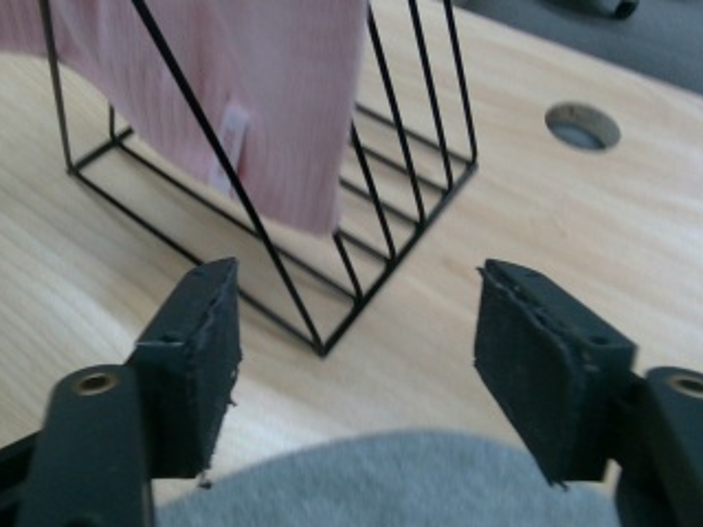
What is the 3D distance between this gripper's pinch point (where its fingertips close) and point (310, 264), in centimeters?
14.2

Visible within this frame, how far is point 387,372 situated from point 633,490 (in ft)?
0.505

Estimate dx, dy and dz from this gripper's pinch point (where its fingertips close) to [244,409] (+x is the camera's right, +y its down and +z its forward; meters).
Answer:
(-0.048, 0.058, 0.094)

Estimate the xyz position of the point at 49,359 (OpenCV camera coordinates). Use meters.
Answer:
(-0.140, 0.044, 0.211)

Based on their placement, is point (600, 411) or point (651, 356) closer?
point (600, 411)

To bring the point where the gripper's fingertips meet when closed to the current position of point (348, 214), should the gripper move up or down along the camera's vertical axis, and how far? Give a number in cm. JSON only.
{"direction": "up", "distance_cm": 3.5}

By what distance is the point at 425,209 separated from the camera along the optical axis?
27.9cm

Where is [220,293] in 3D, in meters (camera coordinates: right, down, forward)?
(-0.024, 0.005, 0.085)

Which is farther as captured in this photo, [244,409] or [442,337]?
[442,337]

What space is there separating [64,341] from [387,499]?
162mm

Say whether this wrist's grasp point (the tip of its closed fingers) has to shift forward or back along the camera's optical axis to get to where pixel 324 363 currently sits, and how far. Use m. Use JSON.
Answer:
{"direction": "forward", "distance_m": 0.110}

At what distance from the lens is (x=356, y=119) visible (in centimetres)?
31.8

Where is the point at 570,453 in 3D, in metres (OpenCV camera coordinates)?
(0.034, 0.030, 0.078)

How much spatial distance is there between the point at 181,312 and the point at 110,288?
0.184 m

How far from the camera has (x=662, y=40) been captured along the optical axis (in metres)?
1.486

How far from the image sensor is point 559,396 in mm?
78

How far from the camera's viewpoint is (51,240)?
0.809 ft

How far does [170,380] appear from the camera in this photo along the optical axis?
0.067m

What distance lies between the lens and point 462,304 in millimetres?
247

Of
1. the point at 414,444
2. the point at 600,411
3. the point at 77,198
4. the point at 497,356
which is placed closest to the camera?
the point at 600,411

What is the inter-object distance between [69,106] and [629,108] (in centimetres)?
38.8

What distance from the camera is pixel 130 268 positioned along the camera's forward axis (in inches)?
9.49

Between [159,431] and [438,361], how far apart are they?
175 millimetres

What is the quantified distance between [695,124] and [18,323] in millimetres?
436

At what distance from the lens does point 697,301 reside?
0.853ft

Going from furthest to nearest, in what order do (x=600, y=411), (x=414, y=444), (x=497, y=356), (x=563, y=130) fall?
(x=563, y=130) > (x=414, y=444) > (x=497, y=356) > (x=600, y=411)
